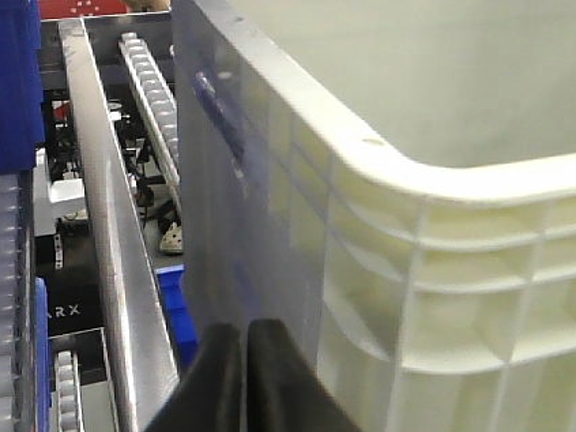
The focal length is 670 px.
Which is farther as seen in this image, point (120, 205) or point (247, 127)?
point (120, 205)

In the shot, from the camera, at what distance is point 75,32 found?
39.40 inches

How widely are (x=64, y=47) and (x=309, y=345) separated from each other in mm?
867

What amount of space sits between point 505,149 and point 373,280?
35.7 cm

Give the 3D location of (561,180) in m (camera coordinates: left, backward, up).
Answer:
(-0.057, -0.147, 0.008)

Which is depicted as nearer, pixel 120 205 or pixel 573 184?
pixel 573 184

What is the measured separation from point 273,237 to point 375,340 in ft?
0.238

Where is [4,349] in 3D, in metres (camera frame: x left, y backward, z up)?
(0.179, -0.421, -0.085)

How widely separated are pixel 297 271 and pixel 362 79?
243 mm

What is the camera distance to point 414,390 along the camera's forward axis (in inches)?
6.63

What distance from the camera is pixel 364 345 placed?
0.567ft

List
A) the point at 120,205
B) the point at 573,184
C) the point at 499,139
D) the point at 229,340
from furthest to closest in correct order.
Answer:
1. the point at 120,205
2. the point at 499,139
3. the point at 573,184
4. the point at 229,340

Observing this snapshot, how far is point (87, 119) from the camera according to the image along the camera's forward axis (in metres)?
0.739

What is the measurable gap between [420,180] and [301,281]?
0.072m

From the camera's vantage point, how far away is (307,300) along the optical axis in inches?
8.15

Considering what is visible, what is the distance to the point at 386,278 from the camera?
0.526 feet

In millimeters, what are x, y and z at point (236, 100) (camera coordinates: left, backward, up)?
(19, -250, 43)

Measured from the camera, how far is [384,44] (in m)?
0.422

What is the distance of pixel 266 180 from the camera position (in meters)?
0.230

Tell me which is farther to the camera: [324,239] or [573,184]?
[324,239]

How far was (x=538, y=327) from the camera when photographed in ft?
0.558

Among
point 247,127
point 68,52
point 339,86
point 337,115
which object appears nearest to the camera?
point 337,115

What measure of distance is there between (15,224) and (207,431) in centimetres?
52.3
